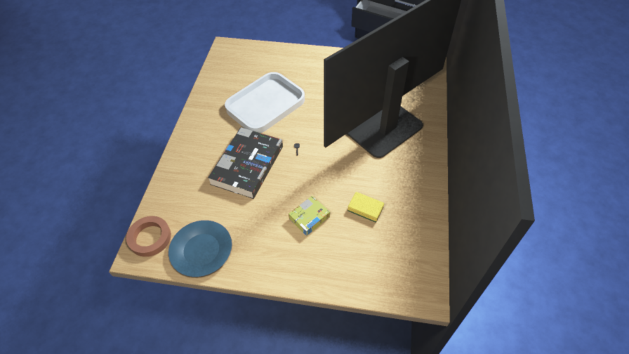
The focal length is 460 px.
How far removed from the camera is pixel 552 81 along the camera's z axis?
2.566 metres

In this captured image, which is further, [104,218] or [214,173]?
[104,218]

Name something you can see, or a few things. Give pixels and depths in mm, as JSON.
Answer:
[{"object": "sponge", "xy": [366, 206], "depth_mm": 1298}, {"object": "monitor", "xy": [382, 75], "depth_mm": 1282}, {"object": "box", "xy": [309, 215], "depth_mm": 1279}]

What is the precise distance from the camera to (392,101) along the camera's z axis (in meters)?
1.361

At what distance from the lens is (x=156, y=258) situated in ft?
4.076

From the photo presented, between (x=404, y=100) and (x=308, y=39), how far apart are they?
4.647 feet

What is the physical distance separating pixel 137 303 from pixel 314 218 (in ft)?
3.277

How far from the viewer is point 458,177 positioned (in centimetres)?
122.4

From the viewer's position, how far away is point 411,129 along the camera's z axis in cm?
148.6

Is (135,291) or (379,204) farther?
(135,291)

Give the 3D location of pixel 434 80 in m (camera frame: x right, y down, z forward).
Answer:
(0.425, -0.343, 1.635)

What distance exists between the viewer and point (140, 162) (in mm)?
2277

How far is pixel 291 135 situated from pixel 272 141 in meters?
0.086

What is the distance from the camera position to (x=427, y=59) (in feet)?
4.592

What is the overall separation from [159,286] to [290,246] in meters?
0.892

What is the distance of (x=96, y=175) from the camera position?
2.233 metres

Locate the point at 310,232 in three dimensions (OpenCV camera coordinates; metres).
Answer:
(-0.011, 0.155, 1.279)

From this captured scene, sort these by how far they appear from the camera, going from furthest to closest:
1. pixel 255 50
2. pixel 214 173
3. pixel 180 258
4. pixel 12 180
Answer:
pixel 12 180 → pixel 255 50 → pixel 214 173 → pixel 180 258
